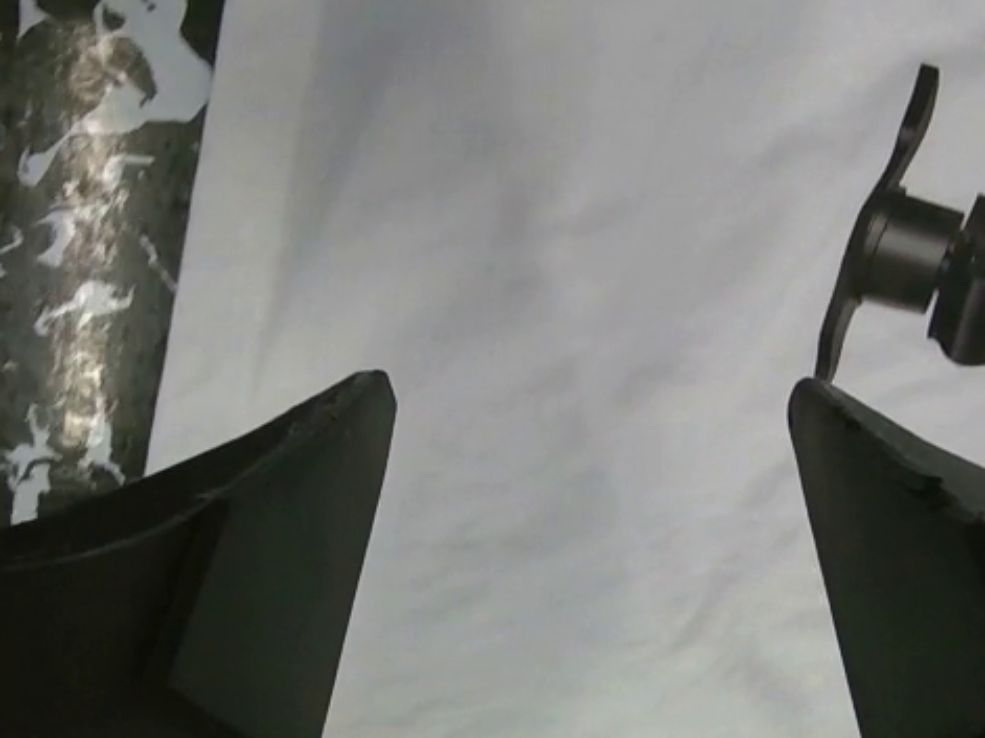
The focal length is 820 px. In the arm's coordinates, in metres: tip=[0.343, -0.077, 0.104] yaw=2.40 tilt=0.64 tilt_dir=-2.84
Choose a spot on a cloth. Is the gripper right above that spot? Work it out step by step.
Cloth: at (571, 49)
Spot straight below the gripper: (481, 268)
Error right in the picture ≈ 0.025 m
Error up in the picture ≈ 0.060 m
Picture right, in the arm's axes = (cos(yaw), sin(yaw)) = (cos(2.40), sin(2.40)) = (-0.737, 0.675)
Picture up, in the arm's axes = (-sin(yaw), cos(yaw)) = (-0.675, -0.737)
Move = error right × picture right + error up × picture up = 0.025 × (-0.737, 0.675) + 0.060 × (-0.675, -0.737) = (-0.059, -0.027) m
Goal = tip + move = (0.343, -0.077) + (-0.059, -0.027) = (0.284, -0.104) m
Length of the move = √((-0.059)² + (-0.027)²) = 0.065 m
Lined up (within 0.02 m)? 0.065 ≥ 0.02, so no
